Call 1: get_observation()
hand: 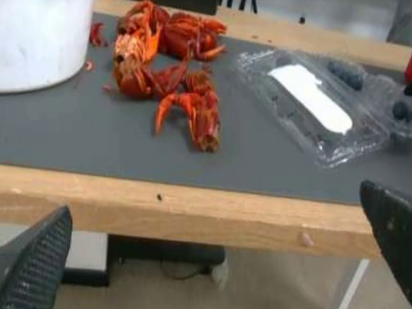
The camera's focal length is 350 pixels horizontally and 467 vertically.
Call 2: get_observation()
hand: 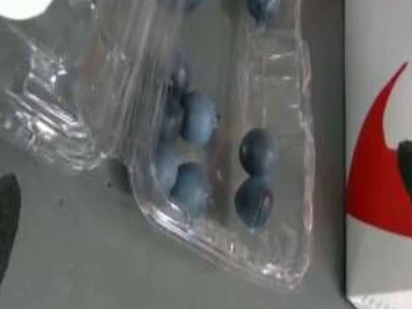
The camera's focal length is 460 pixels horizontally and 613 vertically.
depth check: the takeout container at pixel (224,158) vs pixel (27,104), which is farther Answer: the takeout container at pixel (224,158)
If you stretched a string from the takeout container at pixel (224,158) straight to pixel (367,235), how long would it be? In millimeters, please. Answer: 138 millimeters
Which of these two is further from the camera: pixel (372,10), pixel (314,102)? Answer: pixel (372,10)
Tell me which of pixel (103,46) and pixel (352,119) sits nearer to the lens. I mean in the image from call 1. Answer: pixel (352,119)
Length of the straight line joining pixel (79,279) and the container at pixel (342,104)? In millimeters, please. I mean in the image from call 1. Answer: 1002 millimeters
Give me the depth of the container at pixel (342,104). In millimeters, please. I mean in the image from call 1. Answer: 415 millimeters
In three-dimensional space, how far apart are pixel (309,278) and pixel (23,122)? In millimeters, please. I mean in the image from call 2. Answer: 194 millimeters
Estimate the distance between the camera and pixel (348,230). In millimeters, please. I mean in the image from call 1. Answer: 286 millimeters
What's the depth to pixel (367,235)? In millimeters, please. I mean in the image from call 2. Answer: 324 millimeters
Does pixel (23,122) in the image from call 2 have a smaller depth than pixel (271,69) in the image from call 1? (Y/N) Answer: Y
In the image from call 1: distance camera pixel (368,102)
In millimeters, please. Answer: 497 millimeters
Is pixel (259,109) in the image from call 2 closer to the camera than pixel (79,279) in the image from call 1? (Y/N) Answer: Y
